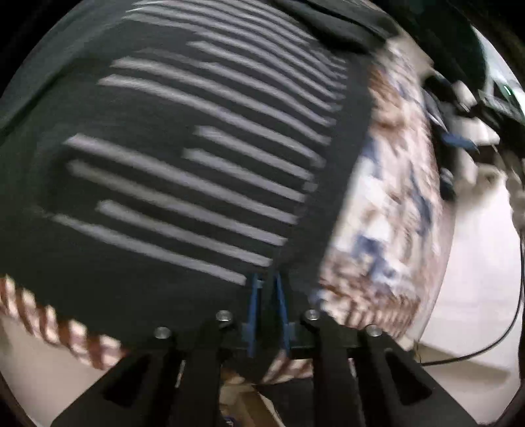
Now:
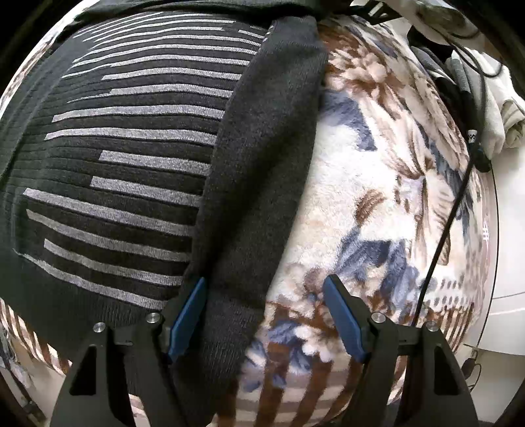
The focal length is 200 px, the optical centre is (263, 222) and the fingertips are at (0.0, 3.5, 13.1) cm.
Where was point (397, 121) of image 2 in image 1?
[395, 158]
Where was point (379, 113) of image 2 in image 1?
[385, 150]
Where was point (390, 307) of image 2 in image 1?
[370, 284]
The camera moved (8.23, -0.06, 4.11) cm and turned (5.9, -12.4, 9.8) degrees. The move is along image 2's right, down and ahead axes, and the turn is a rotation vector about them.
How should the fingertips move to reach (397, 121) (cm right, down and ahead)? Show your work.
In image 1: (395, 158)
Lens distortion: too large to triangulate
Estimated depth ≈ 14.3 cm
Right of the camera ≈ 13.1 cm
Down from the camera ≈ -9.8 cm
Offset = (right, down, depth) − fingertips = (13.1, -9.8, 14.3) − (0.0, 3.5, 13.1) = (13.1, -13.3, 1.2) cm
If I closed now, would that point be between the fingertips? no
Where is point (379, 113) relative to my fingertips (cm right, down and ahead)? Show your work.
In image 1: (385, 150)
Lens distortion: too large to triangulate
Estimated depth ≈ 14.0 cm
Right of the camera ≈ 10.7 cm
Down from the camera ≈ -10.0 cm
Offset = (right, down, depth) − fingertips = (10.7, -10.0, 14.0) − (0.0, 3.5, 13.1) = (10.7, -13.5, 0.9) cm
If I closed now, would that point be between the fingertips? no
